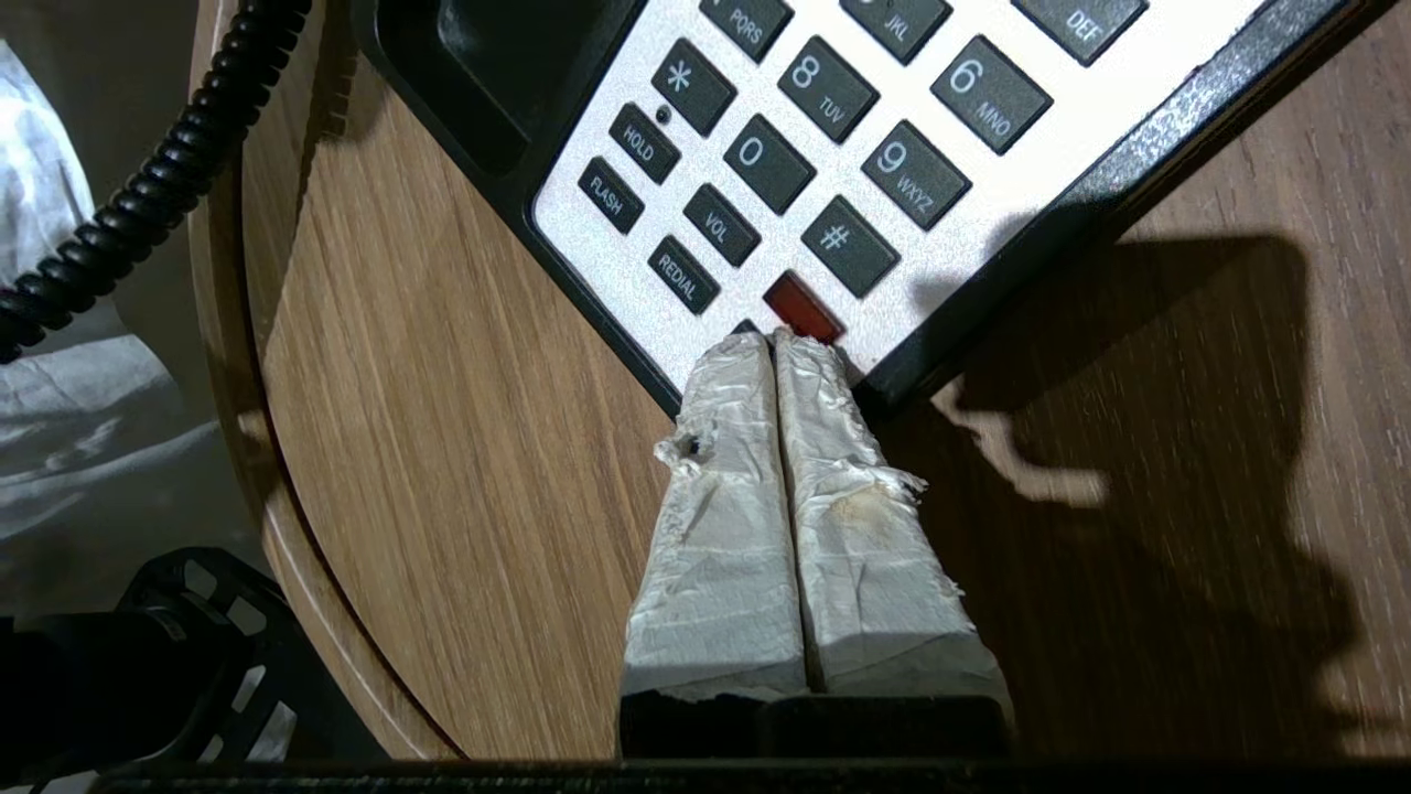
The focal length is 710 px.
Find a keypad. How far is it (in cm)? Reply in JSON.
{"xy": [987, 92], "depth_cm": 10.6}
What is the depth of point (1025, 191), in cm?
10.7
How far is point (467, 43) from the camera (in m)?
0.168
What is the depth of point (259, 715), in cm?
43.8
